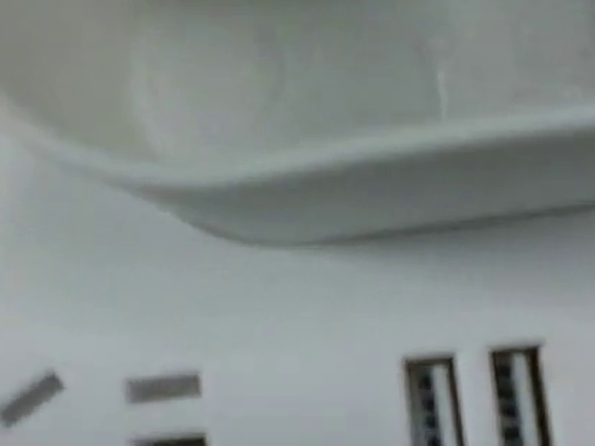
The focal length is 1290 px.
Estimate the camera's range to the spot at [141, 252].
13.8 centimeters
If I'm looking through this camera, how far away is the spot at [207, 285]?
13.7 centimeters
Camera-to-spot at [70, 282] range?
13.8 centimeters
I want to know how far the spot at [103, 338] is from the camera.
13.7 centimeters
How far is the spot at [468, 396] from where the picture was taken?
13.4 centimeters
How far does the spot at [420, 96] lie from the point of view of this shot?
14.0 centimeters
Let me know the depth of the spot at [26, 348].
13.8 centimeters
